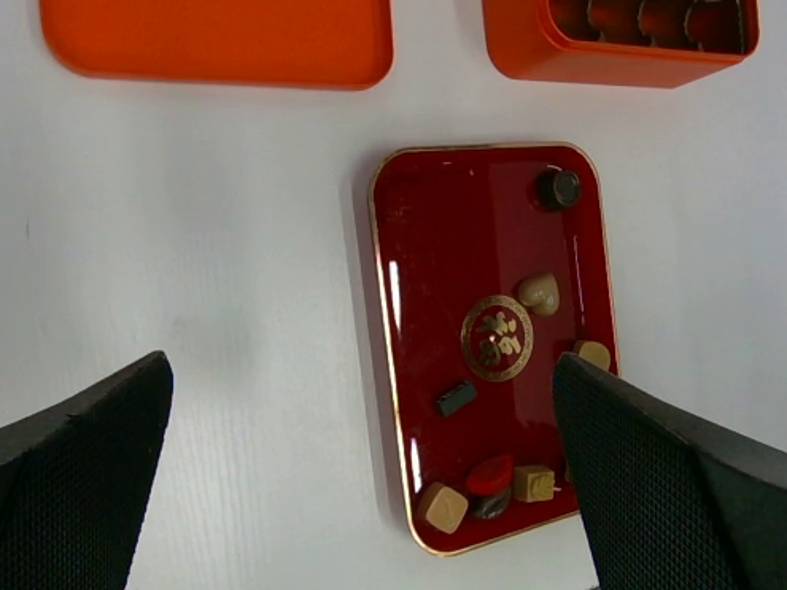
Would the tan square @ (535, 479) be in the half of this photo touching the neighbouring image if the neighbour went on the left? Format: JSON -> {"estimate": "no"}
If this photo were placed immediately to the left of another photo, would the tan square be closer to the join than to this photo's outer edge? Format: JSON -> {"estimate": "yes"}
